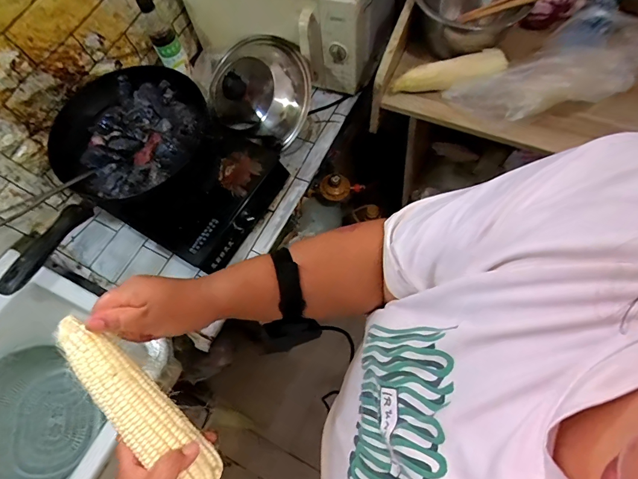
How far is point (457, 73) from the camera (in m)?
0.68
